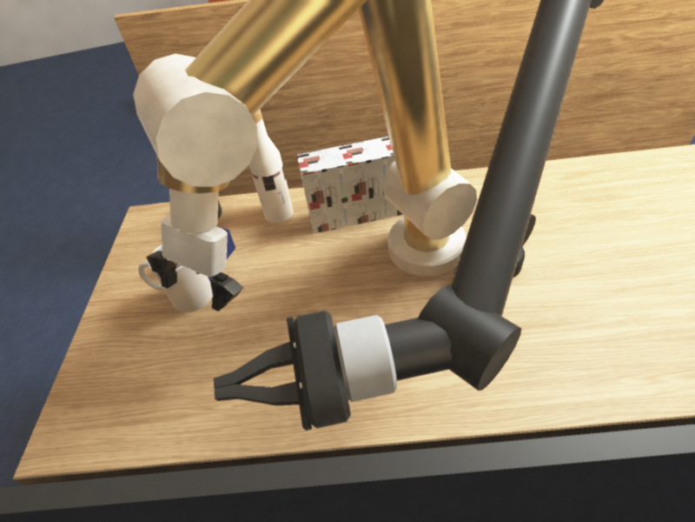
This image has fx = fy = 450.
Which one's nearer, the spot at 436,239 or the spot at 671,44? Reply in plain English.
Looking at the spot at 436,239 and the spot at 671,44, what sits nearer the lens is the spot at 436,239.

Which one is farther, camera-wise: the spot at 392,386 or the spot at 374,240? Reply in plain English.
In this photo, of the spot at 392,386 and the spot at 374,240, the more distant one is the spot at 374,240.

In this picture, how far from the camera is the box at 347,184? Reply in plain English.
The box at 347,184 sits 81.8 cm from the camera.

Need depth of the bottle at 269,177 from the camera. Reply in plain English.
Looking through the camera, the bottle at 269,177 is about 83.8 cm away.

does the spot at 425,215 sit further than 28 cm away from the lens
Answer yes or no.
yes

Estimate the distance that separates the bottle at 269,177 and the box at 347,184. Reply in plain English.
The 3D distance between the bottle at 269,177 and the box at 347,184 comes to 14.6 cm.

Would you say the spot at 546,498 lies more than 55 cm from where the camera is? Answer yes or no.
no

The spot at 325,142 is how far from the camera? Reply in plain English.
Measured from the camera, the spot at 325,142 is 131.2 cm away.

